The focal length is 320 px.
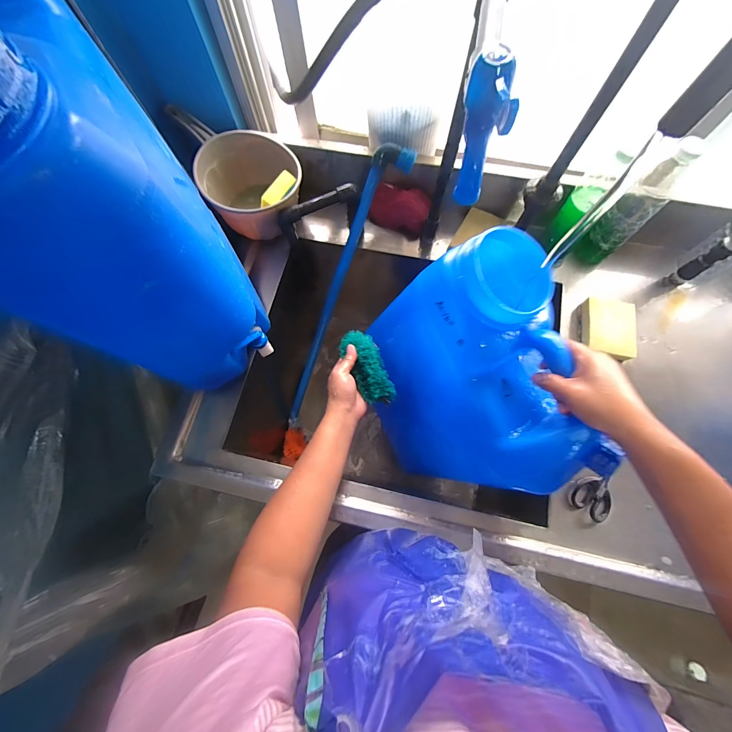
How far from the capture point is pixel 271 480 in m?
0.502

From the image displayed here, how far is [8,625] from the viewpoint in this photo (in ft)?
1.405

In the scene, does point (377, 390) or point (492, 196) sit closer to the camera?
point (377, 390)

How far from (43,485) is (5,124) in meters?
0.537

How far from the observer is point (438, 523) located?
1.580 feet

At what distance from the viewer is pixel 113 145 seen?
0.221 meters

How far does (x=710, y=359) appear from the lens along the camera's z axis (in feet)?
1.728

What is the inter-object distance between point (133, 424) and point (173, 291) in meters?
0.526

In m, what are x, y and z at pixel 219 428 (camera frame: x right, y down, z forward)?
(-0.243, 0.104, 0.533)

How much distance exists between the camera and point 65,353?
49.8 centimetres

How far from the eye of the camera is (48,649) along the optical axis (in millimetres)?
466

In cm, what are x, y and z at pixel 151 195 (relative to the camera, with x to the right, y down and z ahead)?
(-16.4, -13.0, 24.4)

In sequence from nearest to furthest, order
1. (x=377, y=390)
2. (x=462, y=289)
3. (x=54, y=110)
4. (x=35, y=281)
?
(x=54, y=110)
(x=35, y=281)
(x=462, y=289)
(x=377, y=390)

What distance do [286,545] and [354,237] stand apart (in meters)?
0.514

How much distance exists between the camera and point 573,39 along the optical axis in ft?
1.485

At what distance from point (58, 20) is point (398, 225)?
0.473 meters

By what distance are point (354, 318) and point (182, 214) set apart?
753 millimetres

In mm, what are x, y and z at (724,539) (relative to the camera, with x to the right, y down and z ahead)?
(300, 145, 268)

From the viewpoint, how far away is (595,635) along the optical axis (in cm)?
24.2

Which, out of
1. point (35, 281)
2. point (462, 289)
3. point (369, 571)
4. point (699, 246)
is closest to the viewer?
point (35, 281)

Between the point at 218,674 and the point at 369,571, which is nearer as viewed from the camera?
the point at 218,674

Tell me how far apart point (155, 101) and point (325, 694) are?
0.824m

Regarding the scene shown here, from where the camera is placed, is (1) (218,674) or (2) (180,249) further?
(2) (180,249)
